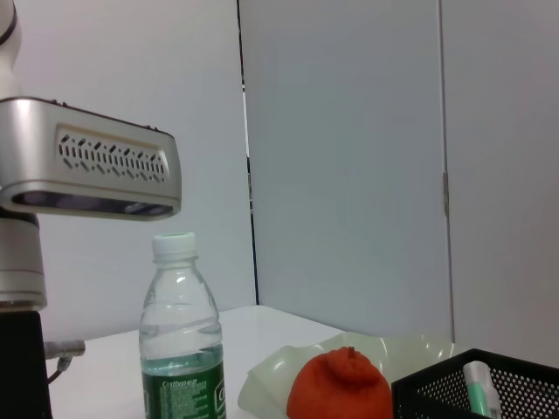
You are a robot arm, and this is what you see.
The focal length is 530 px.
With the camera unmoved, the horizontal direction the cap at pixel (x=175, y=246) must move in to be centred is right.
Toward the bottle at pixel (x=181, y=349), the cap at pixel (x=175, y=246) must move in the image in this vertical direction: down.
